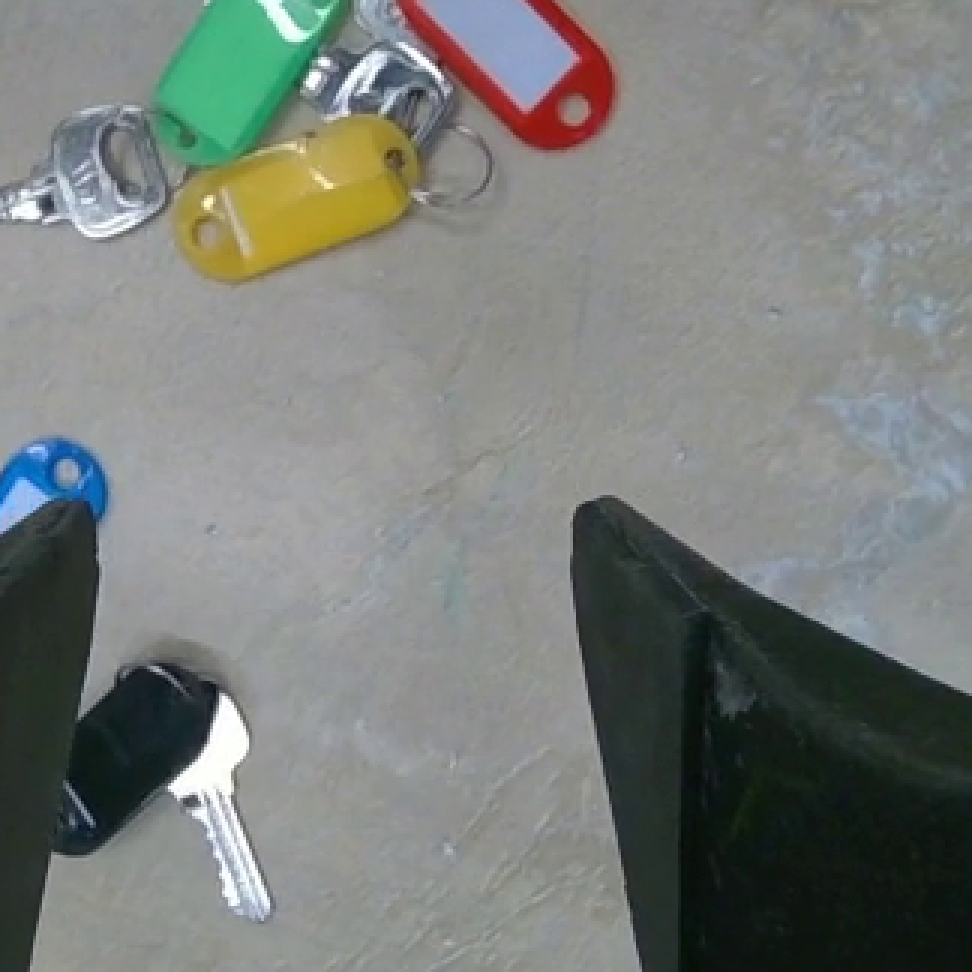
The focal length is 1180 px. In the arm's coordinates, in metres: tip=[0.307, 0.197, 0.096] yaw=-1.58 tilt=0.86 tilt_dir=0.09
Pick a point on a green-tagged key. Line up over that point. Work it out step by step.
Green-tagged key: at (250, 46)
Going straight down, the gripper lands at: (386, 459)
Error right in the image ≈ -0.025 m
Error up in the image ≈ 0.079 m
Image right, in the arm's axes = (cos(yaw), sin(yaw)) = (cos(-1.58), sin(-1.58)) = (-0.009, -1.000)
Image up, in the arm's axes = (-sin(yaw), cos(yaw)) = (1.000, -0.009)
Move = error right × image right + error up × image up = -0.025 × (-0.009, -1.000) + 0.079 × (1.000, -0.009) = (0.079, 0.024) m
New position = tip + move = (0.307, 0.197) + (0.079, 0.024) = (0.386, 0.221) m
Distance to move = √(0.079² + 0.024²) = 0.083 m
Lined up before the move (within 0.02 m)? 0.083 ≥ 0.02, so no
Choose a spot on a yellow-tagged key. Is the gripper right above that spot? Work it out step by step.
Yellow-tagged key: at (298, 196)
Going straight down, the gripper lands at: (386, 459)
Error right in the image ≈ -0.016 m
Error up in the image ≈ 0.051 m
Image right, in the arm's axes = (cos(yaw), sin(yaw)) = (cos(-1.58), sin(-1.58)) = (-0.009, -1.000)
Image up, in the arm's axes = (-sin(yaw), cos(yaw)) = (1.000, -0.009)
Move = error right × image right + error up × image up = -0.016 × (-0.009, -1.000) + 0.051 × (1.000, -0.009) = (0.051, 0.016) m
New position = tip + move = (0.307, 0.197) + (0.051, 0.016) = (0.358, 0.213) m
Distance to move = √(0.051² + 0.016²) = 0.053 m
Lined up (within 0.02 m)? 0.053 ≥ 0.02, so no
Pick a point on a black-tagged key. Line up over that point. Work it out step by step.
Black-tagged key: at (148, 748)
Going straight down, the gripper lands at: (386, 459)
Error right in the image ≈ -0.047 m
Error up in the image ≈ -0.057 m
Image right, in the arm's axes = (cos(yaw), sin(yaw)) = (cos(-1.58), sin(-1.58)) = (-0.009, -1.000)
Image up, in the arm's axes = (-sin(yaw), cos(yaw)) = (1.000, -0.009)
Move = error right × image right + error up × image up = -0.047 × (-0.009, -1.000) + (-0.057) × (1.000, -0.009) = (-0.057, 0.048) m
New position = tip + move = (0.307, 0.197) + (-0.057, 0.048) = (0.250, 0.245) m
Distance to move = √((-0.057)² + 0.048²) = 0.075 m
Lined up before the move (within 0.02 m)? 0.075 ≥ 0.02, so no
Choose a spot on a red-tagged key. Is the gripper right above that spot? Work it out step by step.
Red-tagged key: at (502, 28)
Going straight down, the gripper lands at: (386, 459)
Error right in the image ≈ 0.022 m
Error up in the image ≈ 0.081 m
Image right, in the arm's axes = (cos(yaw), sin(yaw)) = (cos(-1.58), sin(-1.58)) = (-0.009, -1.000)
Image up, in the arm's axes = (-sin(yaw), cos(yaw)) = (1.000, -0.009)
Move = error right × image right + error up × image up = 0.022 × (-0.009, -1.000) + 0.081 × (1.000, -0.009) = (0.081, -0.023) m
New position = tip + move = (0.307, 0.197) + (0.081, -0.023) = (0.388, 0.174) m
Distance to move = √(0.081² + (-0.023)²) = 0.084 m
Lined up (within 0.02 m)? 0.084 ≥ 0.02, so no
